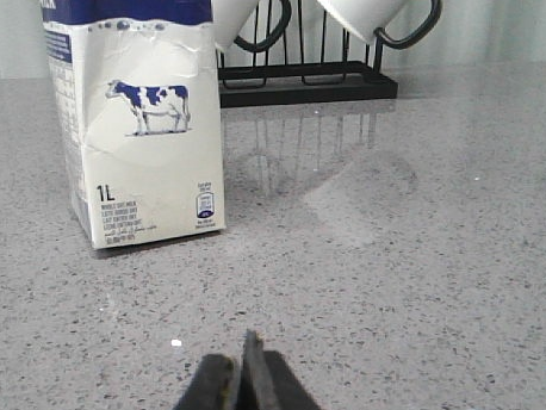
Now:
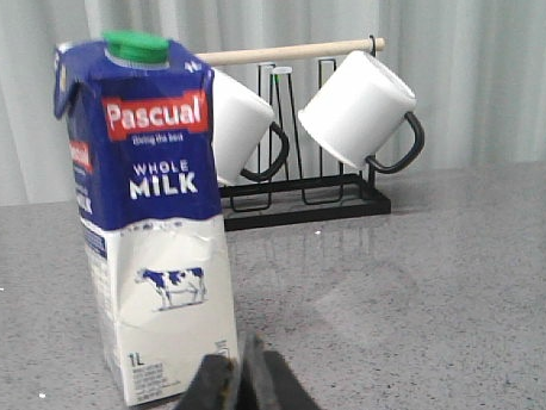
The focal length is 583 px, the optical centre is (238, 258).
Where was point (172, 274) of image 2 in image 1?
[150, 91]
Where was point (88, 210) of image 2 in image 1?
[51, 5]
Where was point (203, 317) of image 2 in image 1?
[185, 150]
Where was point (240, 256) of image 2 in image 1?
[229, 135]
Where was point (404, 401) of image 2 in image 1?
[409, 255]
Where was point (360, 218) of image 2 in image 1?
[363, 101]
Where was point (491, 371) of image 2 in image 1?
[507, 232]
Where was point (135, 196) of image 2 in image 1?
out of view
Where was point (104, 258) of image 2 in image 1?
[69, 62]
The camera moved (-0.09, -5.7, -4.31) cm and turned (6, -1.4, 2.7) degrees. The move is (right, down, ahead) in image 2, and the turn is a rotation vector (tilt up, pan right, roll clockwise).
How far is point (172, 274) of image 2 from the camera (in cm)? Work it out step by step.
In image 1: (150, 91)
Lens distortion: small
Corrected for the turn = (150, 91) rotated by (-6, 1.4, -2.7) degrees = (160, 160)
Shift in y = 160 - 274 = -114 px
Pixels from centre = 160 - 258 = -98 px
Depth = (focal length * move down - pixels from centre * move ahead) / shift = (583 * (-5.7) - (-98) * (-4.31)) / (-114) = (-3323.1 - 422.38) / (-114) = -3745.48 / (-114) = 32.9 cm
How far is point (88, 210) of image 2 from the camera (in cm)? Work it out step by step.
In image 1: (51, 5)
Lens distortion: small
Corrected for the turn = (51, 5) rotated by (-6, 1.4, -2.7) degrees = (64, 84)
Shift in y = 84 - 210 = -126 px
Pixels from centre = 84 - 258 = -174 px
Depth = (focal length * move down - pixels from centre * move ahead) / shift = (583 * (-5.7) - (-174) * (-4.31)) / (-126) = (-3323.1 - 749.94) / (-126) = -4073.04 / (-126) = 32.3 cm
